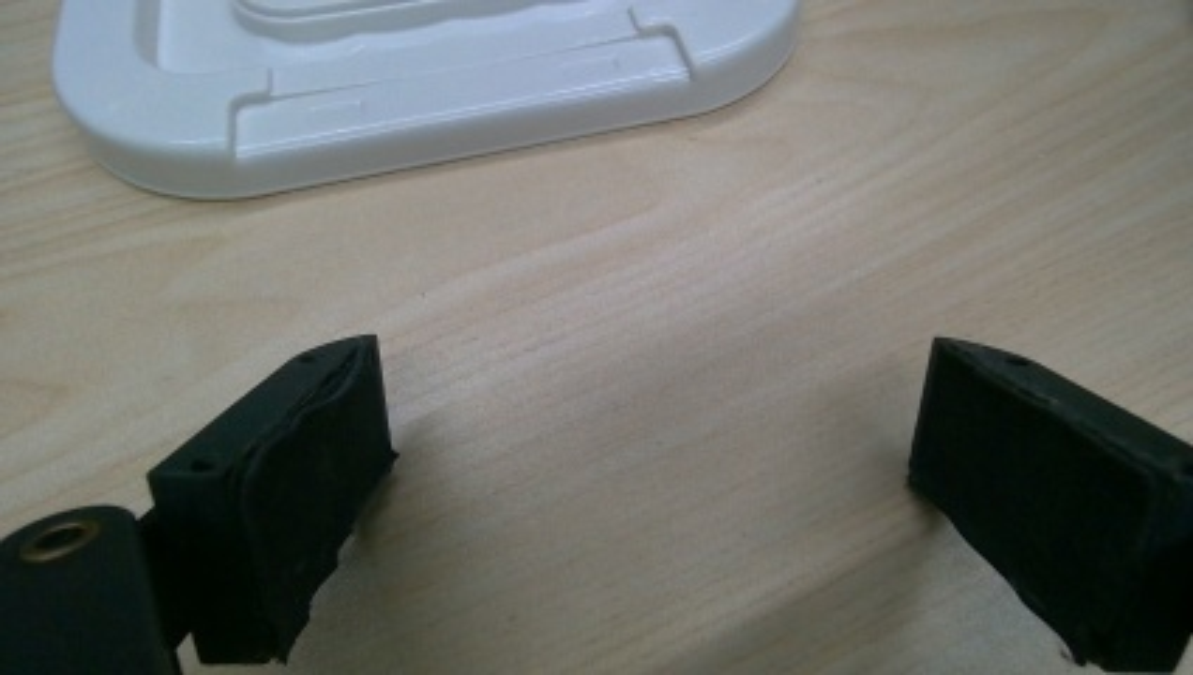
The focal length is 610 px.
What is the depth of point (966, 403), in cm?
7.7
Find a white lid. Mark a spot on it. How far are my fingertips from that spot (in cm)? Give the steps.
Where the fingertips would meet: at (648, 378), depth: about 11.4 cm
White lid: at (234, 97), depth: about 12.4 cm
Forward = object depth - fingertip depth = 12.4 - 11.4 = 1.0 cm
Right of the fingertips: about -8.3 cm
Down from the fingertips: about -5.7 cm
Total distance = sqrt(forward^2 + right^2 + down^2) = sqrt(1.0^2 + (-8.3)^2 + (-5.7)^2) = 10.1 cm
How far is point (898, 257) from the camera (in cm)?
12.0
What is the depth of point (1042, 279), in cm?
11.7
